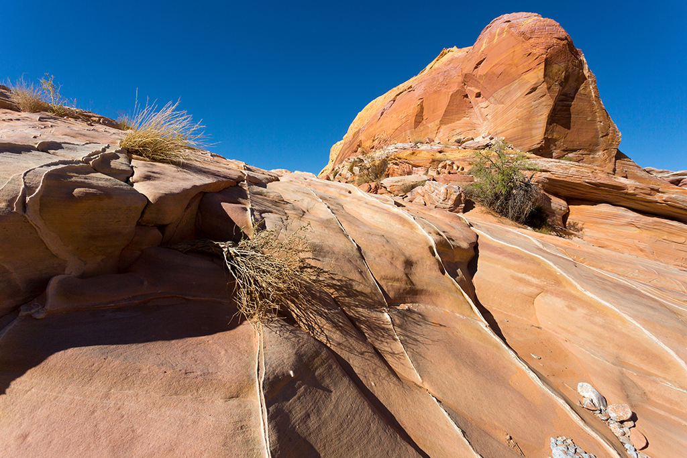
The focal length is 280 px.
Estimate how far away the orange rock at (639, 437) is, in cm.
212.8
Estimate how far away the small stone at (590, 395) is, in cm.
244.7
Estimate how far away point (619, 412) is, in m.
2.320
